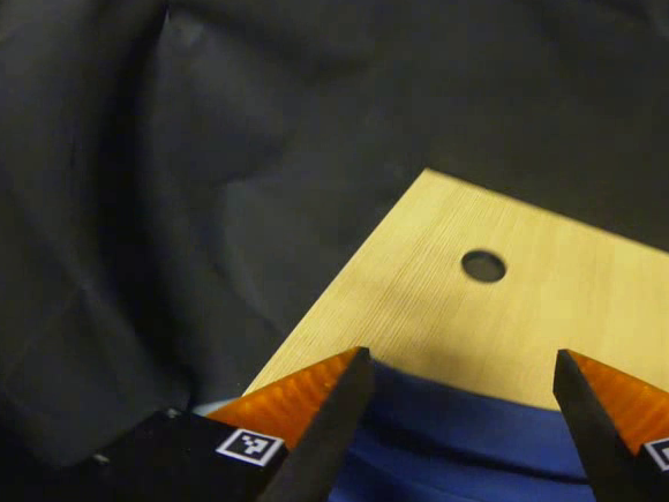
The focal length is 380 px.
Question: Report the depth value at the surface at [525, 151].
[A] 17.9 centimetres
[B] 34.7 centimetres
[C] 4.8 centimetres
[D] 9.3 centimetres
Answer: B

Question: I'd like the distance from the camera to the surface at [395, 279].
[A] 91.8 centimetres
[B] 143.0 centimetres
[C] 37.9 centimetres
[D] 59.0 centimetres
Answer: C

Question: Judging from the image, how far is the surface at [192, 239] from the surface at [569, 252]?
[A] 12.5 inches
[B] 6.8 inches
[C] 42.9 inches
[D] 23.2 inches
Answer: D

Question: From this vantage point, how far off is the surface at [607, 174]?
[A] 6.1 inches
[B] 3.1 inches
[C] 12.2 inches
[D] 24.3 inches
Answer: C

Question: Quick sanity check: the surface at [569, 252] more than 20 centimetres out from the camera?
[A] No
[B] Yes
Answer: B

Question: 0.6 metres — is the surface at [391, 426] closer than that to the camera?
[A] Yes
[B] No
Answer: A

